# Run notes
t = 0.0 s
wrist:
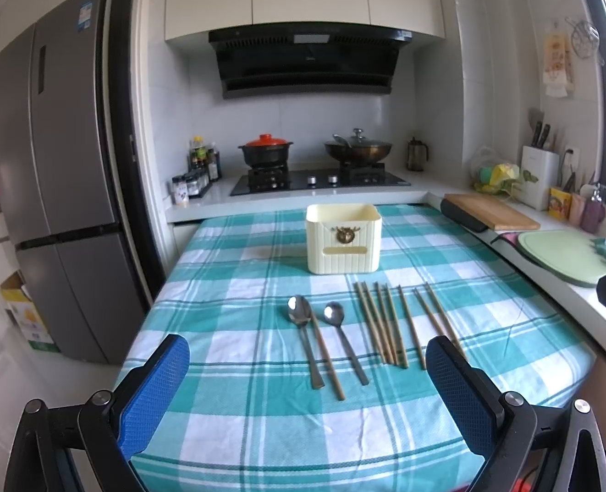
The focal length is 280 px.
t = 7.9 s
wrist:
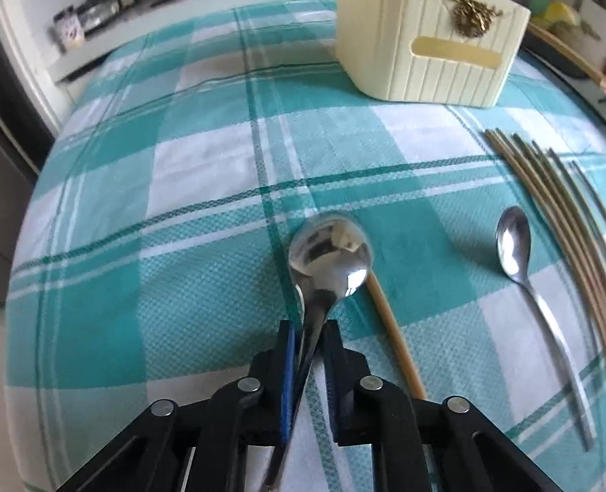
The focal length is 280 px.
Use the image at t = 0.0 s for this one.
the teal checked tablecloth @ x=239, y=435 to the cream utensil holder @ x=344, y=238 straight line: 0.431 m.
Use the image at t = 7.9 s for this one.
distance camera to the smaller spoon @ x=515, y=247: 0.131 m.
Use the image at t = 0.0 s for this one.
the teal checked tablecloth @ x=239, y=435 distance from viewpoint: 0.287 m.
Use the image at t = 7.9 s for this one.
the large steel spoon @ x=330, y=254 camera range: 0.132 m.
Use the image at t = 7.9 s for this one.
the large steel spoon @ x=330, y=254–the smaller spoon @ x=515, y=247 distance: 0.110 m.
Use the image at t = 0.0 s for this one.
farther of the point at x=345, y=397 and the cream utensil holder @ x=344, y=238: The cream utensil holder @ x=344, y=238.
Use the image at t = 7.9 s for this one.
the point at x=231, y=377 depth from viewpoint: 0.118 m.
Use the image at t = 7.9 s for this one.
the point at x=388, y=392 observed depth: 0.072 m.
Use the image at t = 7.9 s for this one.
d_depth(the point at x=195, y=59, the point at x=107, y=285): 0.148 m.
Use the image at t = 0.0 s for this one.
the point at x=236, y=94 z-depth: 1.278 m.
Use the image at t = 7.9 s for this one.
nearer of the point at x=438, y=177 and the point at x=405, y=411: The point at x=405, y=411.
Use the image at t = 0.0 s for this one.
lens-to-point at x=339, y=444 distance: 0.272 m.
